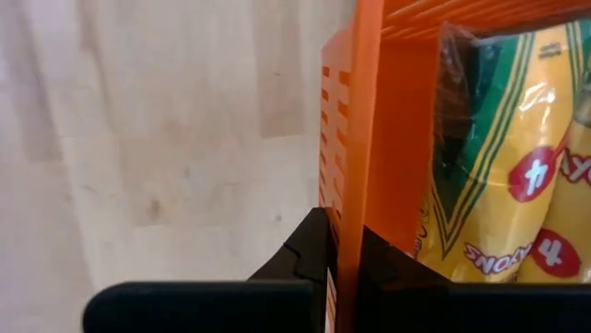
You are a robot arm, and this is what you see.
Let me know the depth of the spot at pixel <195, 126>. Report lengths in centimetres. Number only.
30.1
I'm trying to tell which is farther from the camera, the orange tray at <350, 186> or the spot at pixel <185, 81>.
spot at pixel <185, 81>
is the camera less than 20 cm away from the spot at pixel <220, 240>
No
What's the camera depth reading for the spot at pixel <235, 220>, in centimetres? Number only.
33.7
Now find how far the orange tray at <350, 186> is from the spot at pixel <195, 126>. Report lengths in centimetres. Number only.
26.5
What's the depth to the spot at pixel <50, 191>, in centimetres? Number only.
28.0
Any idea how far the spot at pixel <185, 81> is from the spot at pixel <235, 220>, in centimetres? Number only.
15.6
